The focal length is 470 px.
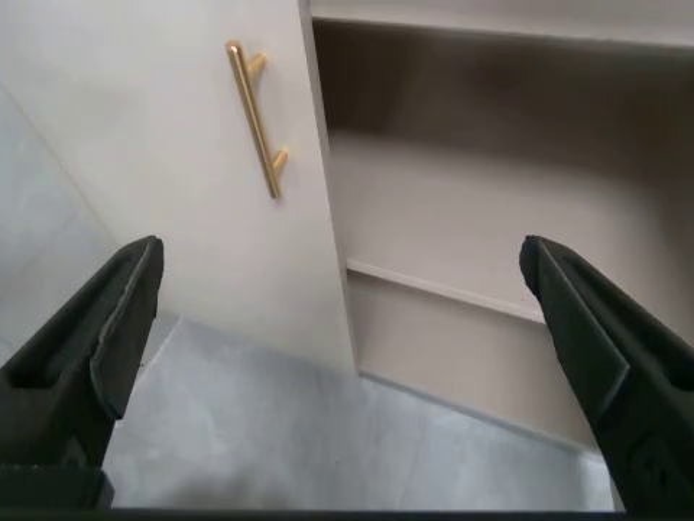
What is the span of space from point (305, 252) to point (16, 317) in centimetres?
45.5

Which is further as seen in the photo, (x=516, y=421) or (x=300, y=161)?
(x=516, y=421)

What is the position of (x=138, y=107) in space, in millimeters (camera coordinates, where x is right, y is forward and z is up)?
(-207, 453, 151)

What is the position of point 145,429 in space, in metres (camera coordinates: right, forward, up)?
(-0.385, 0.876, -0.322)

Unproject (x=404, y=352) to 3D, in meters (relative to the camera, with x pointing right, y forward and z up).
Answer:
(0.097, 0.828, -0.158)

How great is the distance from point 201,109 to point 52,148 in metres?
0.30

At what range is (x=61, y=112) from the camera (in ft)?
1.68

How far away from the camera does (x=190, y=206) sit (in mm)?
568

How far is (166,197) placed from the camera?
1.883 feet

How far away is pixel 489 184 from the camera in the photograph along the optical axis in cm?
63.3

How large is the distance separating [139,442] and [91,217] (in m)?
0.44

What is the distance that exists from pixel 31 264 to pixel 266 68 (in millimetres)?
515

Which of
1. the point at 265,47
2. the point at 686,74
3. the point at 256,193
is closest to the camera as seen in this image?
the point at 265,47

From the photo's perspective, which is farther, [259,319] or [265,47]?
[259,319]

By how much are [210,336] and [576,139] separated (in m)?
0.76

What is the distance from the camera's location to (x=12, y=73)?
0.49m

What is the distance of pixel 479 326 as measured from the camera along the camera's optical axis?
84.2 centimetres

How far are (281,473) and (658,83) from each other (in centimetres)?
84.7

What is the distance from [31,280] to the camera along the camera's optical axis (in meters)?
0.66

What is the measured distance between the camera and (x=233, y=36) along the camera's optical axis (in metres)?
0.35

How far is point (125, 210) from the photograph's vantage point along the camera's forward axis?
0.65 metres

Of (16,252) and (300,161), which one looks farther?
(16,252)

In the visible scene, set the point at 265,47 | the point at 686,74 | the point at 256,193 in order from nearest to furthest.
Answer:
the point at 265,47 < the point at 256,193 < the point at 686,74
